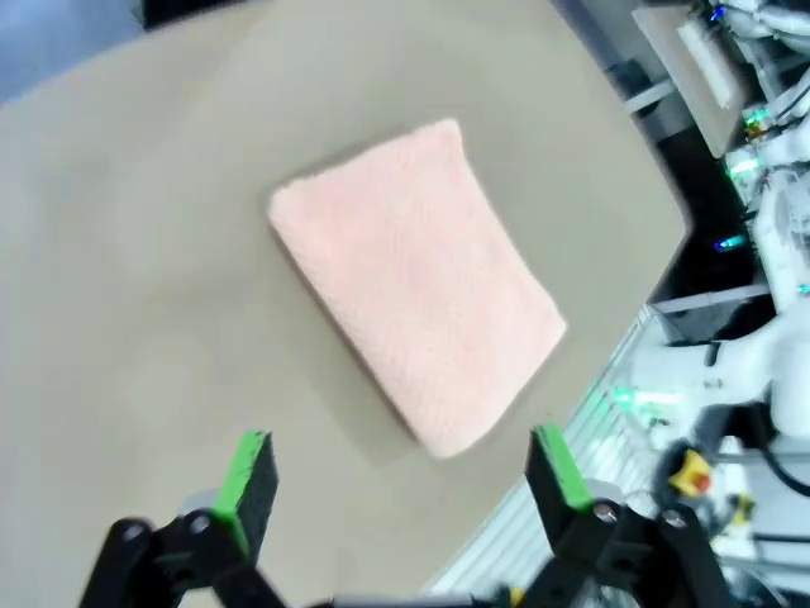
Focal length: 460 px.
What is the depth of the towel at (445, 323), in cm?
39.2
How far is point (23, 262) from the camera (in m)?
0.266
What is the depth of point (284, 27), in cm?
41.5
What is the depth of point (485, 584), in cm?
58.8
